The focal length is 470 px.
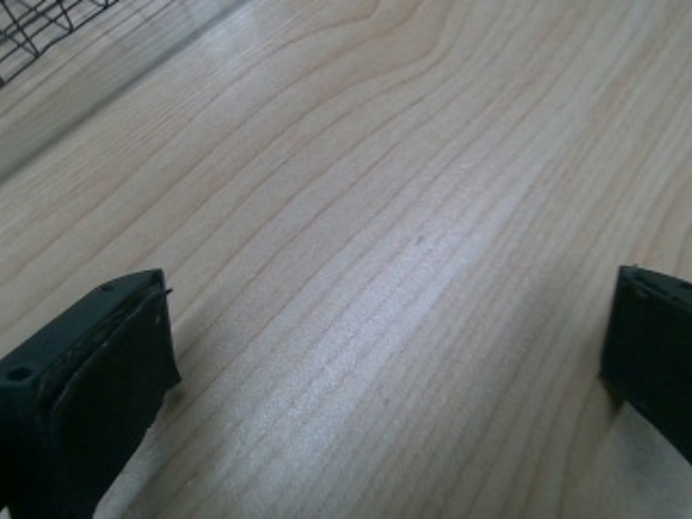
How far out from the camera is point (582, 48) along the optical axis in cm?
14.0

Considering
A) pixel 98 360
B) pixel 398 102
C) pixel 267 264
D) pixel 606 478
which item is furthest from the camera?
pixel 398 102

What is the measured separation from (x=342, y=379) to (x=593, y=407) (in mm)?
52

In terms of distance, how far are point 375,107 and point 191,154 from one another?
0.053 m

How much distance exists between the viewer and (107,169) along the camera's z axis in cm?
12.6

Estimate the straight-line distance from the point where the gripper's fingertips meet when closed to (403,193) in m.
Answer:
0.026

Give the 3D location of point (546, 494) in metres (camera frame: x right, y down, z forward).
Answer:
(0.038, 0.045, 0.090)

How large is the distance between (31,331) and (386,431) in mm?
84

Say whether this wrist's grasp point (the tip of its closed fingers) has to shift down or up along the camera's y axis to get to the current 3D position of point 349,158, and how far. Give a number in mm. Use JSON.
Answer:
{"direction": "up", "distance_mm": 34}

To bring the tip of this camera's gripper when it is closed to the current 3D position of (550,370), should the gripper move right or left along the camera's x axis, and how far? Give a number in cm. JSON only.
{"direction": "right", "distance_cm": 3.6}

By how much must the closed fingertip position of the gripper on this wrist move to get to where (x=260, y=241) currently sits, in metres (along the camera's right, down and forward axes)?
(-0.029, -0.012, 0.002)

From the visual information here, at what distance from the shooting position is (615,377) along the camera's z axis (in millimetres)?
91

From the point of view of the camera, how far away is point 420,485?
0.091 m

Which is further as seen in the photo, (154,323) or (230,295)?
(230,295)

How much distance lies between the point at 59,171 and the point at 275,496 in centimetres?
10.2

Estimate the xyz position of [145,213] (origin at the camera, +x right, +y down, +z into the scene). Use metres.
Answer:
(-0.052, -0.012, 0.120)

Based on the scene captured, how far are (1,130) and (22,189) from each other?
2.6 centimetres

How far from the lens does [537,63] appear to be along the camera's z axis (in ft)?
0.451

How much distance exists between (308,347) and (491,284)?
0.146 feet

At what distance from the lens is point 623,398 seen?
0.303 ft

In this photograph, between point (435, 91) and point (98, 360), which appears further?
point (435, 91)

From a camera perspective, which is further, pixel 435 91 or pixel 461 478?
pixel 435 91

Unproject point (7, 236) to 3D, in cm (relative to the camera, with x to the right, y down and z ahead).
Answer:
(-8.7, -0.6, 11.9)

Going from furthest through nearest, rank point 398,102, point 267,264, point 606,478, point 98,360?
point 398,102 > point 267,264 > point 606,478 > point 98,360

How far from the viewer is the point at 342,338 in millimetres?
105

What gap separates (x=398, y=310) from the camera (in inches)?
4.21

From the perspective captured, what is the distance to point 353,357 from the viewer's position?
0.103 meters
